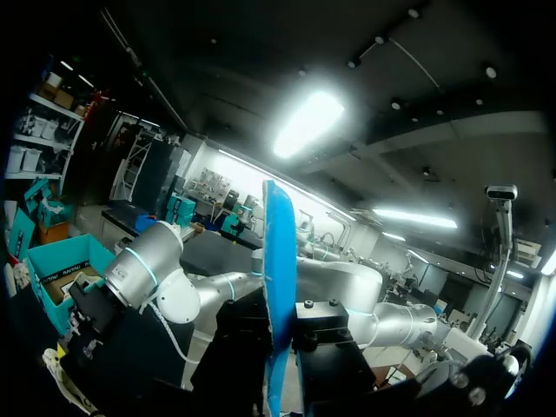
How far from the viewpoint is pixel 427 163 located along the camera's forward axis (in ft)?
6.870

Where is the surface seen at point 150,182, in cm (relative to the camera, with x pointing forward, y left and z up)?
(133.5, 127.7, 31.8)

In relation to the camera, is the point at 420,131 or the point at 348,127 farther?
the point at 348,127

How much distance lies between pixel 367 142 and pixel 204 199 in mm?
3924

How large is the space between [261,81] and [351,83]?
47.70 inches

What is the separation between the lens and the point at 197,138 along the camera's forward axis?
4313mm

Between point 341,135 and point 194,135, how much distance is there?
13.089ft

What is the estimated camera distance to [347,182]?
14.234 feet

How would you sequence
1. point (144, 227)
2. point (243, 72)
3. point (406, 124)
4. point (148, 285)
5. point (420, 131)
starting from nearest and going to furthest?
point (148, 285) < point (144, 227) < point (420, 131) < point (406, 124) < point (243, 72)

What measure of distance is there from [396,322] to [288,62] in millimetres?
2350

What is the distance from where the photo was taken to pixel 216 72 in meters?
1.901

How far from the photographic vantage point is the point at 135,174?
247.1 cm

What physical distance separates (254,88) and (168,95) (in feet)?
7.912

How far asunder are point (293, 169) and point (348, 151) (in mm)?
2180

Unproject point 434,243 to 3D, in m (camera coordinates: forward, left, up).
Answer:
(4.490, -4.737, -0.890)

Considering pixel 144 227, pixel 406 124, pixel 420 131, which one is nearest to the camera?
pixel 144 227

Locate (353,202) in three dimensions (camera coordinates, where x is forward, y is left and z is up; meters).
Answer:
(4.988, -1.847, 0.378)

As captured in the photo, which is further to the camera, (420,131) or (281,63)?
(281,63)

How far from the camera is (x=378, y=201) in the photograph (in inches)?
173.24

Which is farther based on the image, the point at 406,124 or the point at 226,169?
the point at 226,169

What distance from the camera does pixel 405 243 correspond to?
197.61 inches

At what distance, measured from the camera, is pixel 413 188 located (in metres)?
2.887

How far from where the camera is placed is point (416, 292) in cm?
332.2
